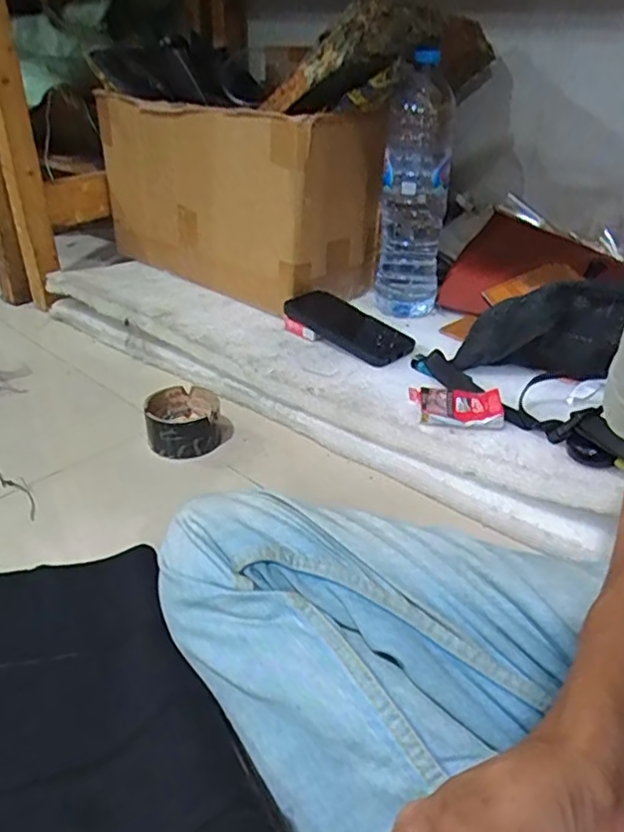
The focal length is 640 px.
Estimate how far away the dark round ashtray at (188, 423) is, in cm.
72.6
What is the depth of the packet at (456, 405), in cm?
66.2
